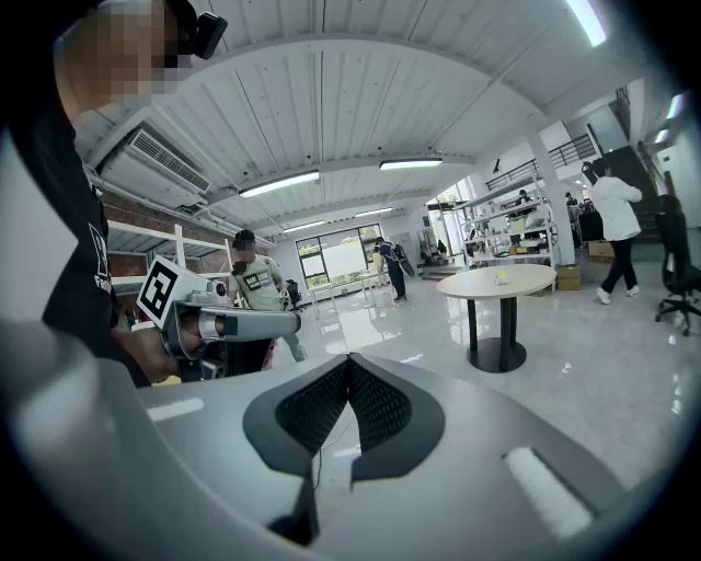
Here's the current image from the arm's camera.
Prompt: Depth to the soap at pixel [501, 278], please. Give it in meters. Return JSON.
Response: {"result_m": 0.93}

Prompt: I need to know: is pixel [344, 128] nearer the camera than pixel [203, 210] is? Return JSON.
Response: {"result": true}

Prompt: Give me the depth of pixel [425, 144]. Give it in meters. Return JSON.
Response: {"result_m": 2.34}

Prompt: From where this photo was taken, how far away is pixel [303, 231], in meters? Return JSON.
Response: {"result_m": 5.27}

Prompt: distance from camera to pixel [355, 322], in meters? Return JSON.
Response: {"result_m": 3.37}

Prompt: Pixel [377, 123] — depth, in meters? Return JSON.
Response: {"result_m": 1.77}

